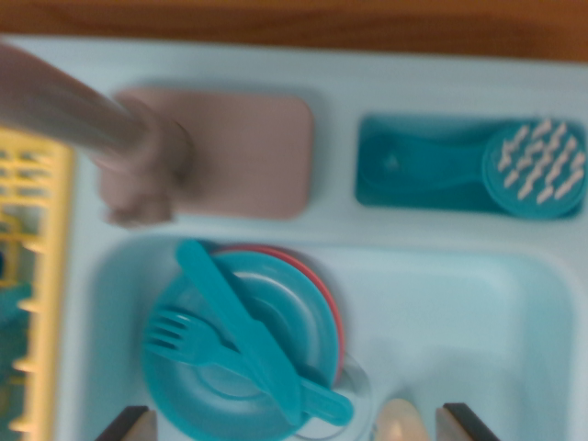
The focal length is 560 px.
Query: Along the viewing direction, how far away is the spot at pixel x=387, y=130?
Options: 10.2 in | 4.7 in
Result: 10.2 in
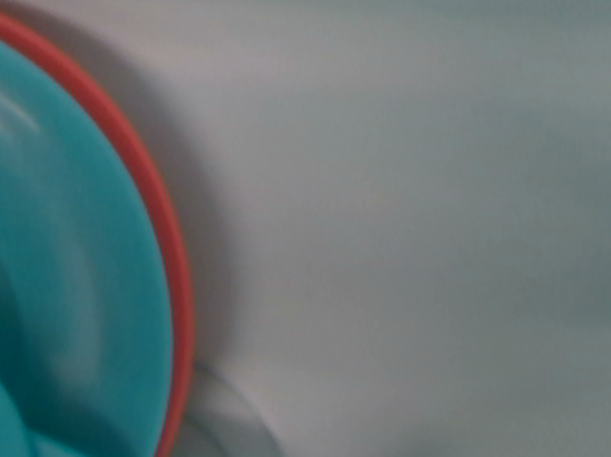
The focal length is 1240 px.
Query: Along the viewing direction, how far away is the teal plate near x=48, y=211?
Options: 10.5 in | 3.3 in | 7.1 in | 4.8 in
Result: 7.1 in
